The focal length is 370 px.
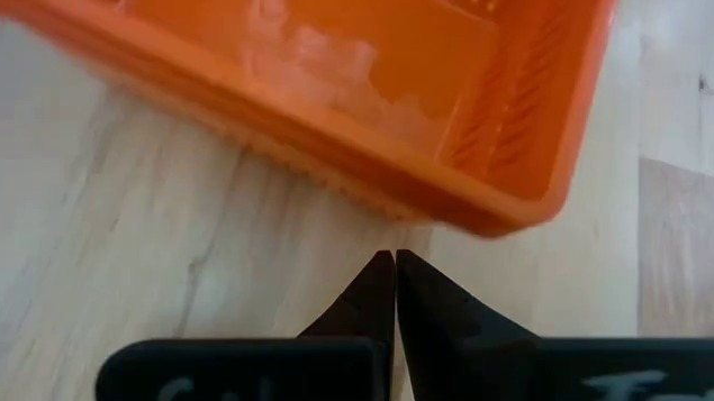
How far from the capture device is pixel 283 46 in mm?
146

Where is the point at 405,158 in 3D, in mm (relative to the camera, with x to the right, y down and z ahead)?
(9, -8, 71)

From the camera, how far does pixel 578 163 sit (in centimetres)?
16.1

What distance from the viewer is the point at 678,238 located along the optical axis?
157mm

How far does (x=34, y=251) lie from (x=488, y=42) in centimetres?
18.8

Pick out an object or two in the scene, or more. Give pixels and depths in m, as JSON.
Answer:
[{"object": "orange basket", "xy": [368, 89], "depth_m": 0.143}]

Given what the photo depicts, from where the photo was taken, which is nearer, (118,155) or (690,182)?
(118,155)

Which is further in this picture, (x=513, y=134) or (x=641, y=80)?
(x=641, y=80)

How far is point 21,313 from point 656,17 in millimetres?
306

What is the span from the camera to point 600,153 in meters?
0.16

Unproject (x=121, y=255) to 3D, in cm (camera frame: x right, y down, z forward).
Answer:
(-8.1, 1.9, 12.4)

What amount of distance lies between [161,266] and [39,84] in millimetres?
86

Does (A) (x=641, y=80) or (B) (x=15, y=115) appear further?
(A) (x=641, y=80)

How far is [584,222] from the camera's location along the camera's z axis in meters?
0.15

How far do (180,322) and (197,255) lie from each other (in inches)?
0.90

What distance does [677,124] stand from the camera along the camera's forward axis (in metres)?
0.17

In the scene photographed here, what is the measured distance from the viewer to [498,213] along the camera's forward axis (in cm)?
7.2

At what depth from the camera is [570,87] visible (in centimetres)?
8.8
